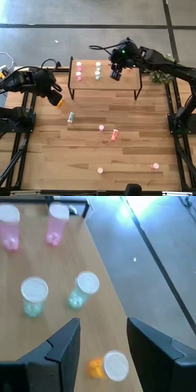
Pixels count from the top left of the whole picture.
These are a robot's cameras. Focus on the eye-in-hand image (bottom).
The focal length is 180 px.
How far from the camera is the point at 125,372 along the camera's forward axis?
173mm

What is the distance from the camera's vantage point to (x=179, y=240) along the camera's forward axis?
2177 mm

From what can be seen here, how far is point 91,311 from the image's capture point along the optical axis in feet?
0.832

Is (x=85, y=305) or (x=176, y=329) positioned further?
(x=176, y=329)

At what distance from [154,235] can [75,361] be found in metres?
2.173

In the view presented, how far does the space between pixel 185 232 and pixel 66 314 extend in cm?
249.6

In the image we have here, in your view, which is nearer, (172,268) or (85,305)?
(85,305)

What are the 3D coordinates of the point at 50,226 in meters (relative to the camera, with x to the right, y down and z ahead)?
(-0.066, -0.094, 0.243)

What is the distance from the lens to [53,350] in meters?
0.064

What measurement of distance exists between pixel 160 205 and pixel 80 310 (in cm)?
256.5

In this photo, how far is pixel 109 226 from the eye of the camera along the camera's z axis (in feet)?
6.037

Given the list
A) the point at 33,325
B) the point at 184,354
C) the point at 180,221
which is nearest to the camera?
the point at 184,354

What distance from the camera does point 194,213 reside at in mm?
2581

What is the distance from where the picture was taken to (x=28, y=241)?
259 mm

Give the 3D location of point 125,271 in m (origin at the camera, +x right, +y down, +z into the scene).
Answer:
(0.255, -0.205, 1.660)

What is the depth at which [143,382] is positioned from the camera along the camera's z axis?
0.276ft

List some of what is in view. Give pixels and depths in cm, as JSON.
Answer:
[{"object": "orange bottle", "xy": [108, 366], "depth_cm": 16.9}]

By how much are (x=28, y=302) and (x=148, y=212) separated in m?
2.369
